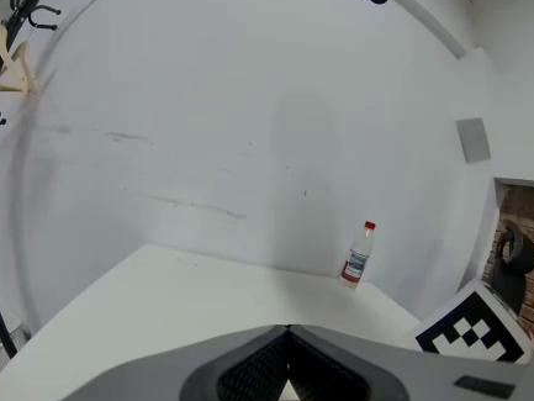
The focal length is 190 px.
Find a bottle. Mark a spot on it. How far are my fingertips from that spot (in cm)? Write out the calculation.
Where the fingertips would meet: pixel (299, 314), depth ≈ 11.0 cm
Bottle: pixel (355, 263), depth ≈ 55.8 cm
Ahead = object depth − fingertip depth = 55.8 − 11.0 = 44.8 cm
Right of the fingertips ≈ 20.7 cm
Down from the fingertips ≈ 5.5 cm
Straight-line distance = √(ahead² + right² + down²) = √(44.8² + 20.7² + 5.5²) = 49.7 cm
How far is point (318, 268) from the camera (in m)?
0.65
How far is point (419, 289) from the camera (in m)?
0.84
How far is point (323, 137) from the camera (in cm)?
56.4
